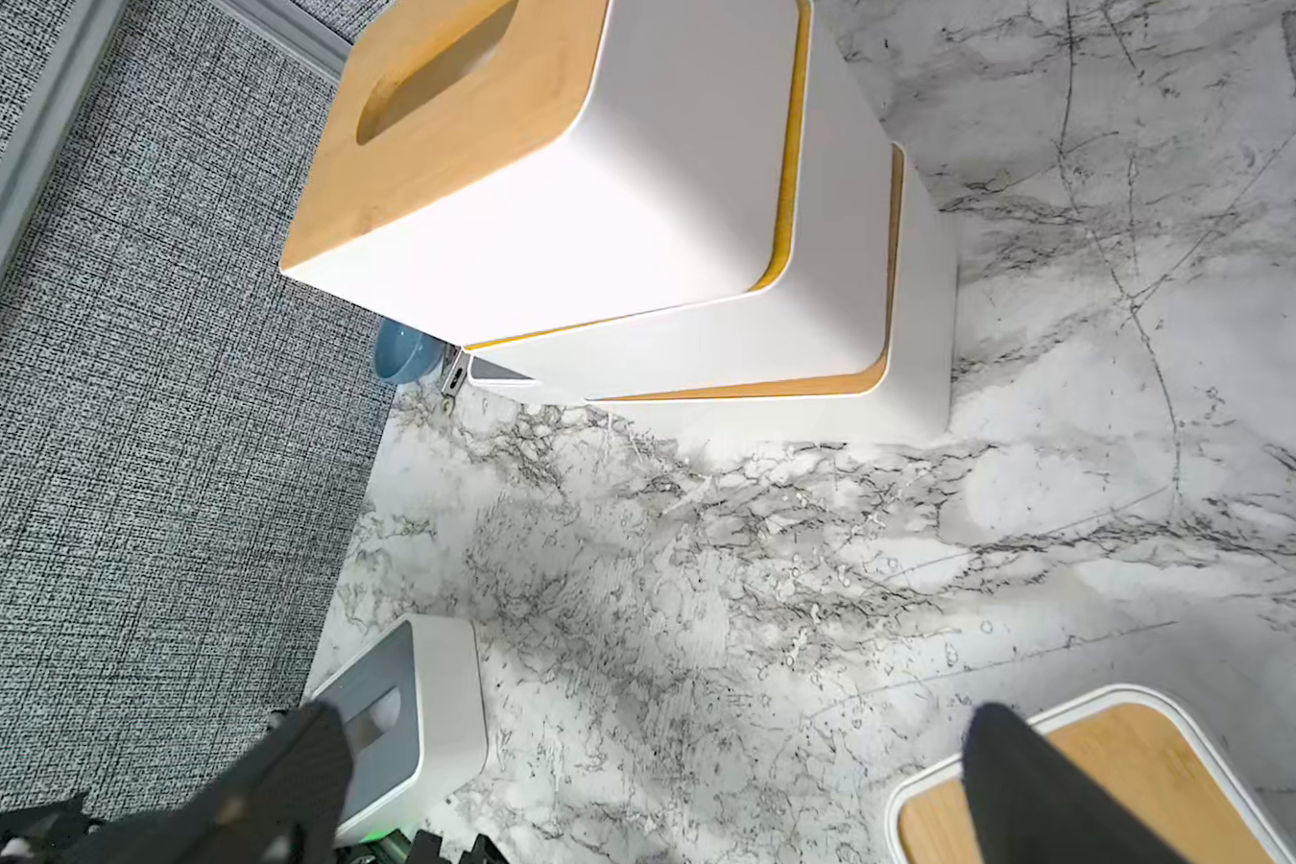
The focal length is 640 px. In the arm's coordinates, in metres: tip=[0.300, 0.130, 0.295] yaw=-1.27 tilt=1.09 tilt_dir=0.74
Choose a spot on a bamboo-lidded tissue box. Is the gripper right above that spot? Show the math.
Bamboo-lidded tissue box: at (550, 164)
Spot straight below the gripper: (1054, 741)
Gap right in the image ≈ -0.039 m
Gap up in the image ≈ 0.130 m
Image right, in the arm's axes = (cos(yaw), sin(yaw)) = (cos(-1.27), sin(-1.27)) = (0.296, -0.955)
Image up, in the arm's axes = (-sin(yaw), cos(yaw)) = (0.955, 0.296)
Move = gap right · image right + gap up · image up = -0.039 · (0.296, -0.955) + 0.130 · (0.955, 0.296) = (0.113, 0.076) m
Target = tip + move = (0.300, 0.130) + (0.113, 0.076) = (0.413, 0.206) m
Distance to move = √(0.113² + 0.076²) = 0.136 m
Lined up (within 0.02 m)? 0.136 ≥ 0.02, so no
